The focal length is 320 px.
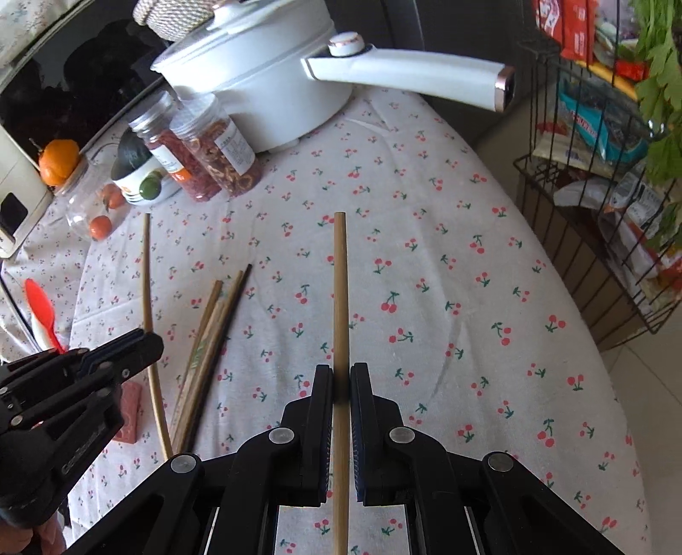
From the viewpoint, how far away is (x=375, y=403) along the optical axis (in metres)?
0.08

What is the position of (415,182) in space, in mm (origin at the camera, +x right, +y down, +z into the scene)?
(69, -100, 289)

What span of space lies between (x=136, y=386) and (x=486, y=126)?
87.4cm

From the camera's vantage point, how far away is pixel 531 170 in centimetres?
37.0

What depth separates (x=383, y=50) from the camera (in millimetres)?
239

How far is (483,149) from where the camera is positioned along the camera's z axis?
669mm

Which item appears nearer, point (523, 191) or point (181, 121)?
point (181, 121)

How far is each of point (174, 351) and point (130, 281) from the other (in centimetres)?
15.0

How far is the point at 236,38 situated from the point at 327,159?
17.3 cm

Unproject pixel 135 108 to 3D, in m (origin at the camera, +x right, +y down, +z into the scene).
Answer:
(-0.419, -0.361, 0.464)

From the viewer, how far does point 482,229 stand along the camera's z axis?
24.5 cm

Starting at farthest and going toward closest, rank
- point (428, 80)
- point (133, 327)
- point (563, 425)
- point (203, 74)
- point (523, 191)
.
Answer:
point (523, 191), point (133, 327), point (203, 74), point (428, 80), point (563, 425)

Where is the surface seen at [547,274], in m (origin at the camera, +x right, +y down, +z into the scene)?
(0.157, -0.010, 0.208)

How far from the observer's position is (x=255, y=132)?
1.085 feet

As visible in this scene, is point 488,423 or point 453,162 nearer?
point 488,423

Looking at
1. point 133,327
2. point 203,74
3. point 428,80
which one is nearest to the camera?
point 428,80

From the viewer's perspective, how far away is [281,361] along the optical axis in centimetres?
24.6

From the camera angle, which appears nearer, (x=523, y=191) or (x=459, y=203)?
(x=459, y=203)

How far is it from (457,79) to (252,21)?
18.9 cm

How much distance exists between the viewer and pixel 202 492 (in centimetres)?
5.2

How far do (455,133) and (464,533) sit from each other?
14.36 inches

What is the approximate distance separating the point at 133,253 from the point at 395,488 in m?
0.46

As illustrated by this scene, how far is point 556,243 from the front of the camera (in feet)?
1.26
